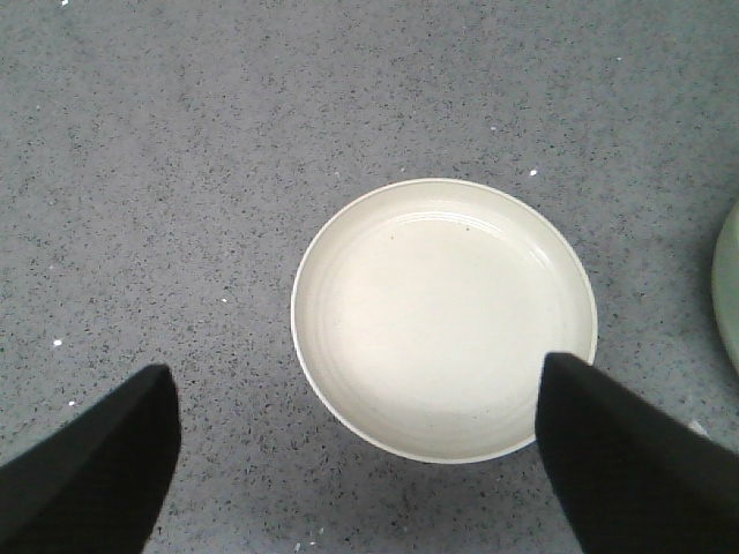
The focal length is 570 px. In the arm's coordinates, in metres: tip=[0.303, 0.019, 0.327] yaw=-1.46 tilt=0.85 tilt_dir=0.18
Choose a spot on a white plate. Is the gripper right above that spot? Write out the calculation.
White plate: pixel (437, 289)
Spot straight below the gripper: (379, 491)
Gap right in the image ≈ 0.042 m
Gap up in the image ≈ 0.127 m
Image right, in the arm's axes = (cos(yaw), sin(yaw)) = (cos(-1.46), sin(-1.46)) = (0.111, -0.994)
Image up, in the arm's axes = (-sin(yaw), cos(yaw)) = (0.994, 0.111)
Move = gap right × image right + gap up × image up = 0.042 × (0.111, -0.994) + 0.127 × (0.994, 0.111) = (0.131, -0.028) m
New position = tip + move = (0.303, 0.019) + (0.131, -0.028) = (0.434, -0.009) m
Distance to move = √(0.131² + (-0.028)²) = 0.134 m
Lined up (within 0.02 m)? 0.134 ≥ 0.02, so no
